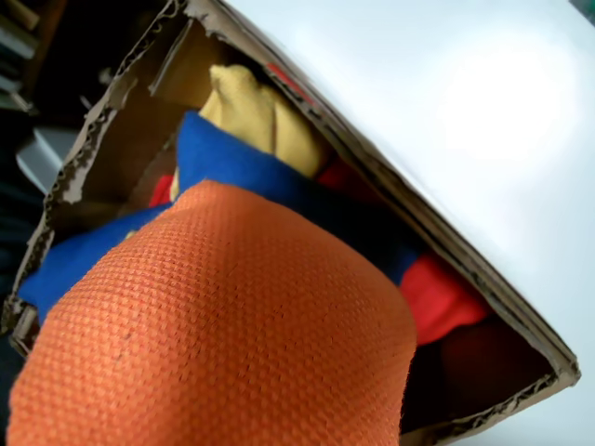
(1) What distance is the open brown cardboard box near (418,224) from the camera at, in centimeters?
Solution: roughly 8.9 centimeters
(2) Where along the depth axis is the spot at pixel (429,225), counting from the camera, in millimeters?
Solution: roughly 87 millimeters
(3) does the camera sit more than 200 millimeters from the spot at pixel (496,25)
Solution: no
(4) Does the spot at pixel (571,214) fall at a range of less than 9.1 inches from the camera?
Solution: yes
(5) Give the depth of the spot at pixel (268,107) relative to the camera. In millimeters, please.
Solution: roughly 119 millimeters
